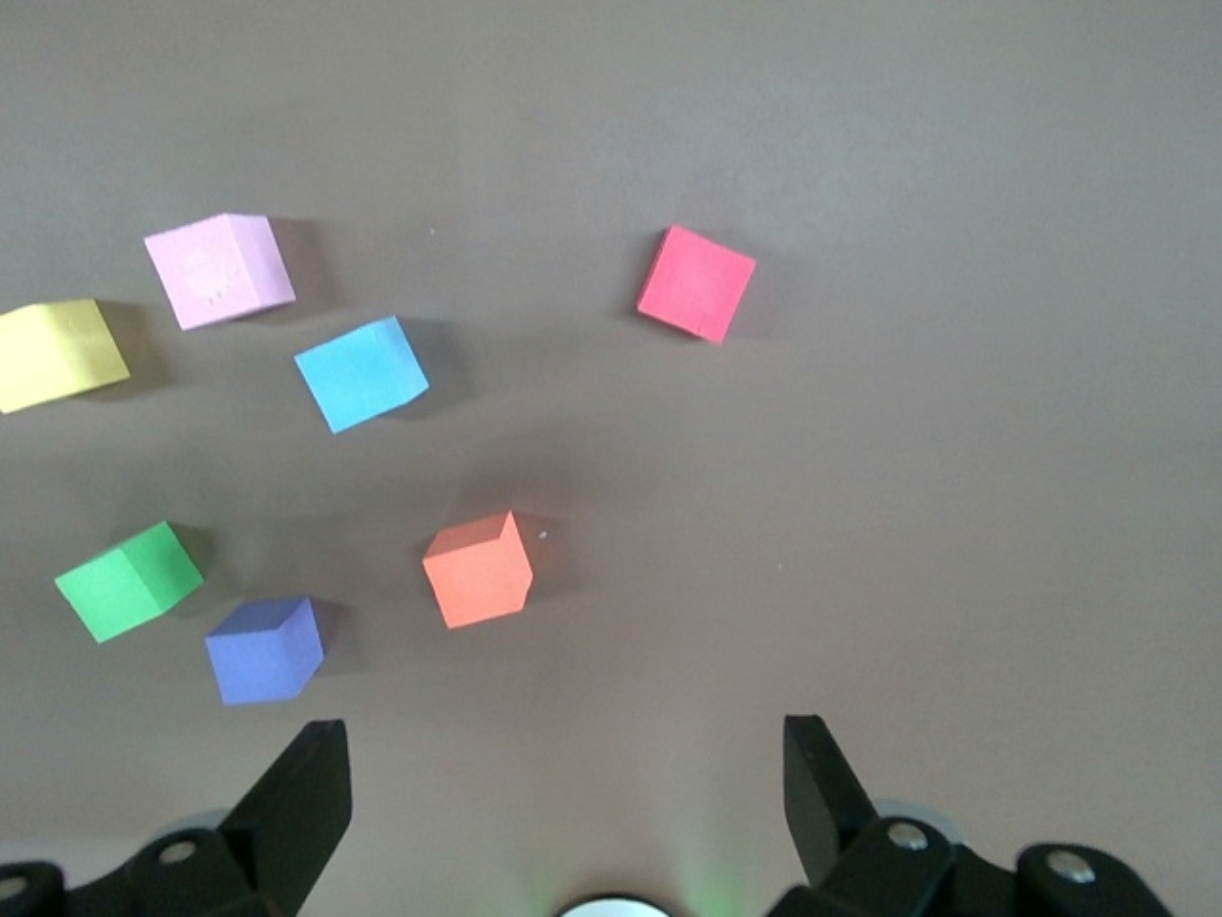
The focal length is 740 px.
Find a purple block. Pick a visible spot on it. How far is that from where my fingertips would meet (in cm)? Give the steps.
Where the fingertips would meet: pixel (566, 730), depth ≈ 16.4 cm
Purple block: pixel (264, 650), depth ≈ 56.8 cm
Forward = object depth - fingertip depth = 56.8 - 16.4 = 40.4 cm
Right of the fingertips ≈ -26.1 cm
Down from the fingertips ≈ 8.6 cm
Distance = √(forward² + right² + down²) = √(40.4² + (-26.1)² + 8.6²) = 48.9 cm
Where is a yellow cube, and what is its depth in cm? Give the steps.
Location: (58, 344)
Opposite edges: (41, 304), (66, 396)
Apparent size = √((66 - 41)² + (396 - 304)²) = 95 px
Real size ≈ 6.4 cm
Depth = focal length × real size / apparent size = 740 × 6.4 / 95 = 49.9 cm
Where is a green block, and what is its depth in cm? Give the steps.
Location: (146, 574)
Opposite edges: (112, 549), (150, 620)
Apparent size = √((150 - 112)² + (620 - 549)²) = 81 px
Real size ≈ 6.0 cm
Depth = focal length × real size / apparent size = 740 × 6.0 / 81 = 54.8 cm
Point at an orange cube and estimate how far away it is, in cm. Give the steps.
Location: (478, 564)
Opposite edges: (432, 583), (528, 558)
Apparent size = √((528 - 432)² + (583 - 558)²) = 99 px
Real size ≈ 7.5 cm
Depth = focal length × real size / apparent size = 740 × 7.5 / 99 = 56.1 cm
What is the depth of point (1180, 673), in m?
0.629
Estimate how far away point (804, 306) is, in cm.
55.1
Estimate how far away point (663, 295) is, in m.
0.495
